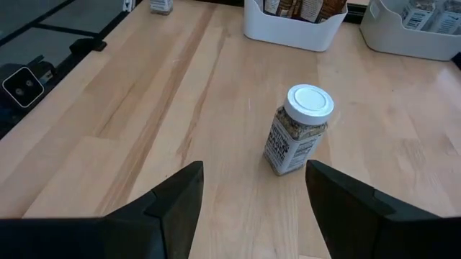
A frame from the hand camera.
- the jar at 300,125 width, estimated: 56 mm
